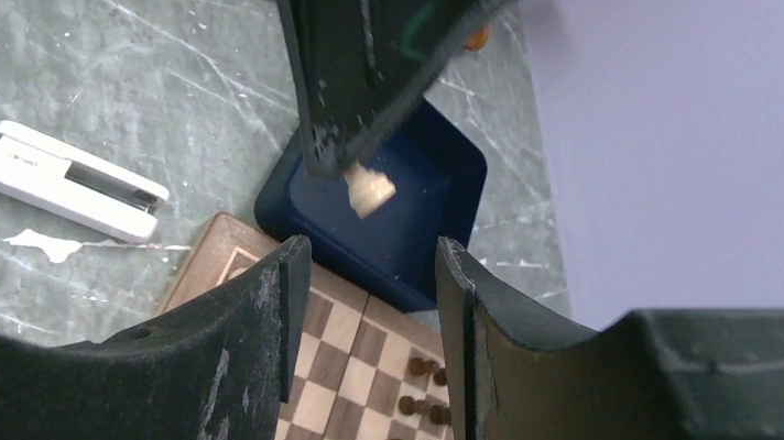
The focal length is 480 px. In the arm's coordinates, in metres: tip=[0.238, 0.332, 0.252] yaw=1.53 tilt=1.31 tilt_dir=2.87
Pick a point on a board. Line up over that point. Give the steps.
Board: at (341, 417)
Going straight down, the gripper lands at: (153, 312)
Error right in the picture ≈ 0.140 m
Error up in the picture ≈ -0.071 m
Picture right, in the arm's axes = (cos(yaw), sin(yaw)) = (cos(1.53), sin(1.53)) = (0.041, 0.999)
Picture up, in the arm's axes = (-sin(yaw), cos(yaw)) = (-0.999, 0.041)
Move = error right × picture right + error up × picture up = 0.140 × (0.041, 0.999) + (-0.071) × (-0.999, 0.041) = (0.077, 0.137) m
Goal = tip + move = (0.238, 0.332) + (0.077, 0.137) = (0.315, 0.469) m
Length of the move = √(0.077² + 0.137²) = 0.157 m
Lined up before the move (within 0.02 m)? 0.157 ≥ 0.02, so no
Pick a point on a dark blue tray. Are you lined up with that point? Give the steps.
Dark blue tray: at (370, 239)
Going straight down, the gripper lands at: (153, 312)
Error right in the picture ≈ 0.180 m
Error up in the picture ≈ 0.080 m
Picture right, in the arm's axes = (cos(yaw), sin(yaw)) = (cos(1.53), sin(1.53)) = (0.041, 0.999)
Picture up, in the arm's axes = (-sin(yaw), cos(yaw)) = (-0.999, 0.041)
Move = error right × picture right + error up × picture up = 0.180 × (0.041, 0.999) + 0.080 × (-0.999, 0.041) = (-0.073, 0.183) m
Goal = tip + move = (0.238, 0.332) + (-0.073, 0.183) = (0.165, 0.515) m
Length of the move = √((-0.073)² + 0.183²) = 0.197 m
Lined up (within 0.02 m)? 0.197 ≥ 0.02, so no
